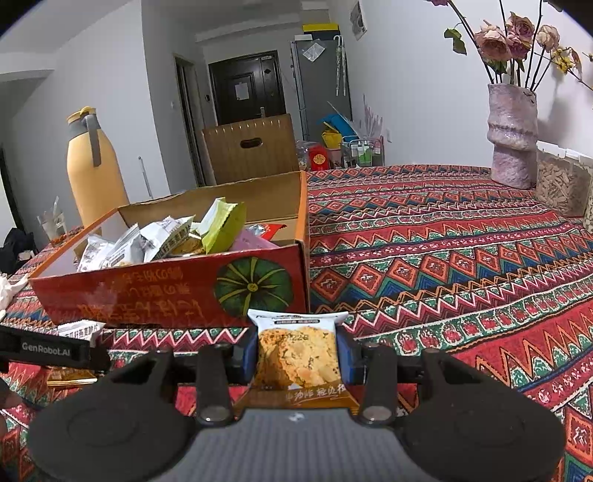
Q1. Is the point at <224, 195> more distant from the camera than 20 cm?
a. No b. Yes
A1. b.

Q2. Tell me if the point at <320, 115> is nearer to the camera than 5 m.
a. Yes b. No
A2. a.

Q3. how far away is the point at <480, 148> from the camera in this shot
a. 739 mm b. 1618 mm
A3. a.

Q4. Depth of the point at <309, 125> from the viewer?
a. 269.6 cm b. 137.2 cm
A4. a.

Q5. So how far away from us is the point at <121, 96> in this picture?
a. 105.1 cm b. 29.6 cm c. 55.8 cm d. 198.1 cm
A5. d.

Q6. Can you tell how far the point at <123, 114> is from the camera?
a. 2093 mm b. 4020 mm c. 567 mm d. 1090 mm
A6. a.

